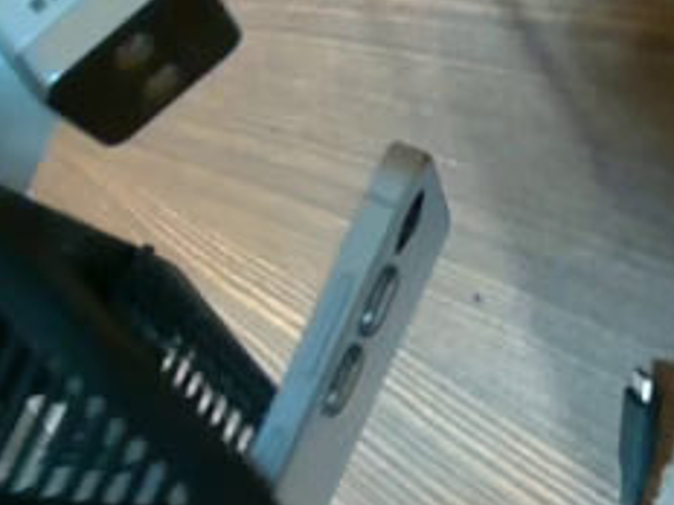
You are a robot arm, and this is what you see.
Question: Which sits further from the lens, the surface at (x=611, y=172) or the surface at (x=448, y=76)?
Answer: The surface at (x=448, y=76)

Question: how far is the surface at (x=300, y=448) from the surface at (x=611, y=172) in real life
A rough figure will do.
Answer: 5 in

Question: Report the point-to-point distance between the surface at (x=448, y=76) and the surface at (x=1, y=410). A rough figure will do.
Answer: 7 in

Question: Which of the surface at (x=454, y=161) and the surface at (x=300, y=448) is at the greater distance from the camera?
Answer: The surface at (x=454, y=161)

